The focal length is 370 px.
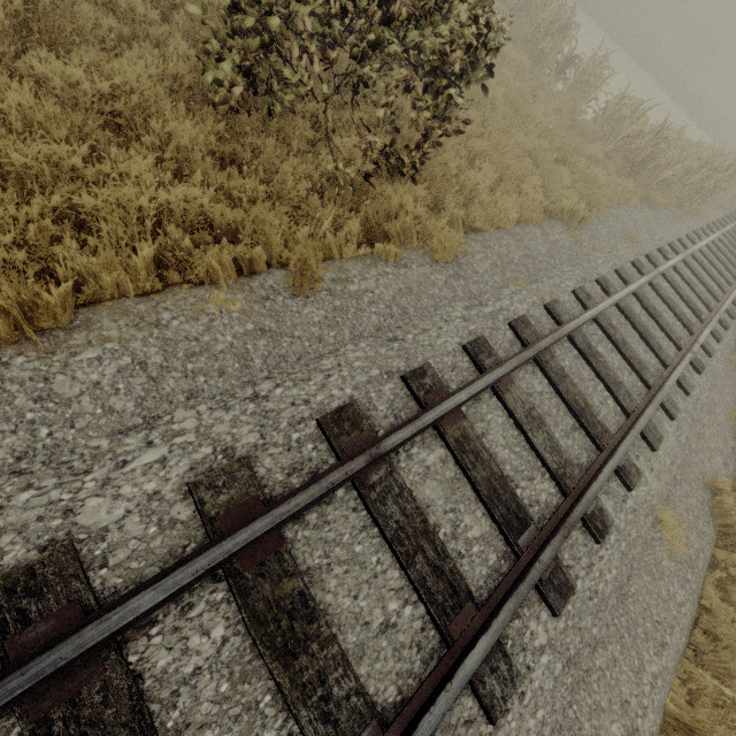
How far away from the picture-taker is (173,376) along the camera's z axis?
2.86 m

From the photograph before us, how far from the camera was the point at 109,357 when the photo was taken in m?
2.73

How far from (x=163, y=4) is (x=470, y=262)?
5763mm

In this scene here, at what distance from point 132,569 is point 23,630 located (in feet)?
1.57

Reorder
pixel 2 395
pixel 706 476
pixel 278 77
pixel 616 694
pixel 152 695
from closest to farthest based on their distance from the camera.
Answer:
pixel 152 695
pixel 2 395
pixel 616 694
pixel 278 77
pixel 706 476

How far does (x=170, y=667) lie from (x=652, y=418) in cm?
641

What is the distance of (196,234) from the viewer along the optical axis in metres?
3.85

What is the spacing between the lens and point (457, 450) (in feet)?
11.5

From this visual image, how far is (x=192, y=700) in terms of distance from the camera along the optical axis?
2000 millimetres

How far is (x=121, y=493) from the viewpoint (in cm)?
227

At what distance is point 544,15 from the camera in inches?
546

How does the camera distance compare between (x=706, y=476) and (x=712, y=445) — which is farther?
(x=712, y=445)

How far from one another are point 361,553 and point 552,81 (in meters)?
16.5

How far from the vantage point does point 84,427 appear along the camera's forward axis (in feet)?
8.09

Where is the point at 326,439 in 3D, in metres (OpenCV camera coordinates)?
(-0.34, 0.59, 3.01)

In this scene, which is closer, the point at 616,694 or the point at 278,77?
the point at 616,694

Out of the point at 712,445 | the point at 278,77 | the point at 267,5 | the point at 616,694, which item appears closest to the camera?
the point at 616,694

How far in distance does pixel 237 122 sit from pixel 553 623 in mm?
6431

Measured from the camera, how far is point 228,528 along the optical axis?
2379 millimetres

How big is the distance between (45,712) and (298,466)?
1705 mm

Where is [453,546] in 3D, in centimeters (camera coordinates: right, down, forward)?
(72, 151, 310)

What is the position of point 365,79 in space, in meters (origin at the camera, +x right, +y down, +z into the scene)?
(-0.04, -3.69, 4.72)

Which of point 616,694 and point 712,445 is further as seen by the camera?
point 712,445
